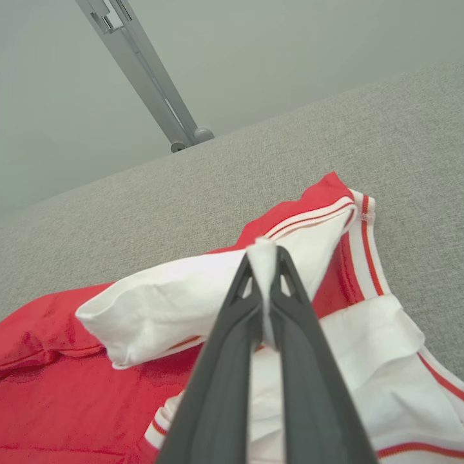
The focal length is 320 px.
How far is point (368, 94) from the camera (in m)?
0.328
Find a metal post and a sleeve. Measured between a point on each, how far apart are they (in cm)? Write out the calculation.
Metal post: at (145, 71), depth ≈ 59.0 cm
Sleeve: at (164, 302), depth ≈ 13.5 cm
Gap in the image plane ≈ 37.0 cm
Depth gap = 59.0 − 13.5 = 45.5 cm
Straight-line distance = √(gap in the image plane² + depth gap²) = √(37.0² + 45.5²) = 58.6 cm
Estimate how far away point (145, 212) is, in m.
0.312
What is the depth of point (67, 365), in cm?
21.5
